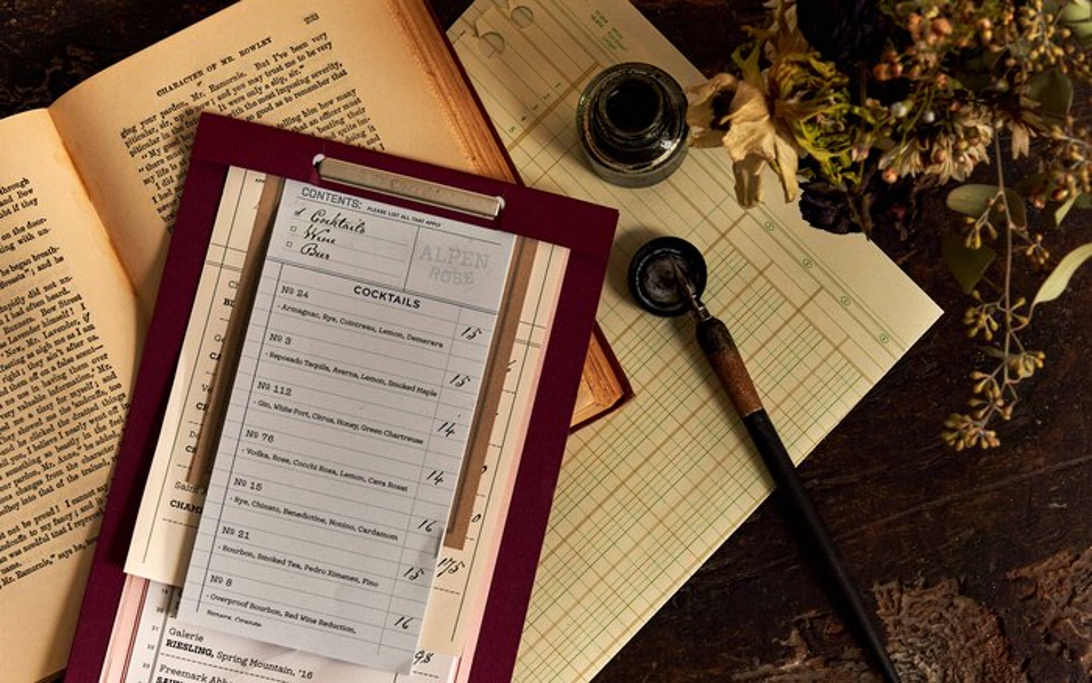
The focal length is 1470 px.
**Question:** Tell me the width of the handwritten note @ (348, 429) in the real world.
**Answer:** approx. 8.7cm

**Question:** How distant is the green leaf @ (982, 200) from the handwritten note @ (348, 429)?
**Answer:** approx. 23.6cm

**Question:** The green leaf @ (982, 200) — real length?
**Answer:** approx. 2.7cm

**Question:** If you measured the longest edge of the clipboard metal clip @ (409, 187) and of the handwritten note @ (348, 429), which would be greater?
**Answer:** the handwritten note

